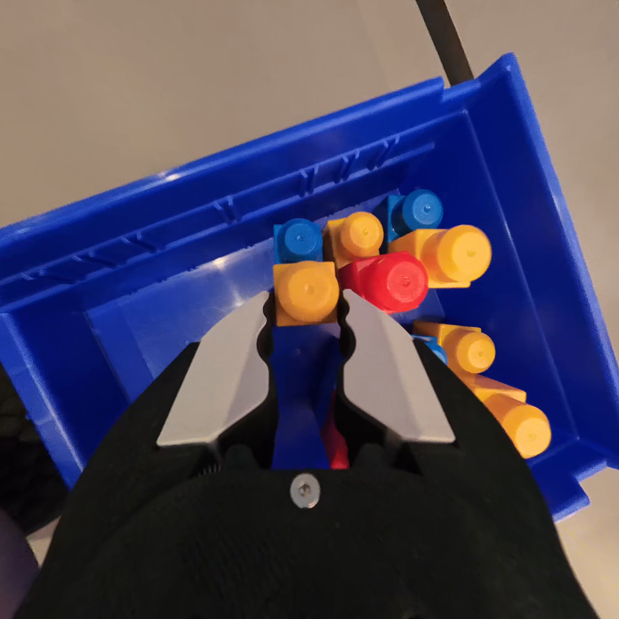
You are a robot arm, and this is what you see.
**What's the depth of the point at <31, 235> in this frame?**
9.9 centimeters, roughly.

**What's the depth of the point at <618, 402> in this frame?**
12.7 centimeters, roughly.

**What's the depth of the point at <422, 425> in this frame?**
6.6 centimeters, roughly.

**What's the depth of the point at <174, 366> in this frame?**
8.4 centimeters, roughly.

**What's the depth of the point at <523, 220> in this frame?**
13.4 centimeters, roughly.

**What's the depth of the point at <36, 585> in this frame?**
4.2 centimeters, roughly.

